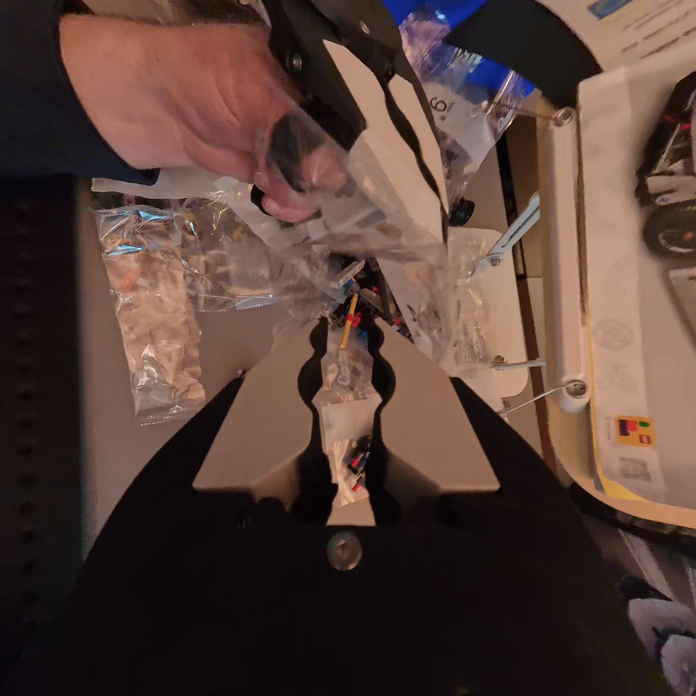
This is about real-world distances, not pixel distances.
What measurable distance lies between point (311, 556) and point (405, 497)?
0.101ft

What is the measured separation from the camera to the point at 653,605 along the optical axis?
28.7 cm

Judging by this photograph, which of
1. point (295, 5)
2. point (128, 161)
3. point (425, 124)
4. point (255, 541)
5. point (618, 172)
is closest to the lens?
point (255, 541)

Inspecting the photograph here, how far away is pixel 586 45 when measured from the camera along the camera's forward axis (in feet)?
0.72

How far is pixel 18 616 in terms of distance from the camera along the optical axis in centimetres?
21.5

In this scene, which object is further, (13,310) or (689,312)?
(13,310)

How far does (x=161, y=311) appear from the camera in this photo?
10.86 inches

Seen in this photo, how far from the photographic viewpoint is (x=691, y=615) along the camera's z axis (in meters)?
0.26

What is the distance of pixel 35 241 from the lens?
246 mm

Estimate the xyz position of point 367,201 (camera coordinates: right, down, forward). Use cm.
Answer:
(1.0, -7.2, 14.3)

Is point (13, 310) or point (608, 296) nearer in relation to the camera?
point (608, 296)

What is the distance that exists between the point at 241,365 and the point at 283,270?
4.28 inches

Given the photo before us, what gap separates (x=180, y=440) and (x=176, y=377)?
0.24 metres

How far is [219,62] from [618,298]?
261 mm

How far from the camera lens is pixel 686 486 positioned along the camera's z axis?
15.4cm

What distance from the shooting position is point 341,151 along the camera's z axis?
13.0 centimetres

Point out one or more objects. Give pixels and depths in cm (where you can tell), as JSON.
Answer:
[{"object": "clear bag", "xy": [357, 211]}, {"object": "white stand", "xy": [564, 244], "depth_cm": 19.4}, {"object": "numbered bag", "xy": [455, 109], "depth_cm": 32.9}]

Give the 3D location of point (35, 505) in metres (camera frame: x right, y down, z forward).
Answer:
(-0.242, 0.122, 0.226)
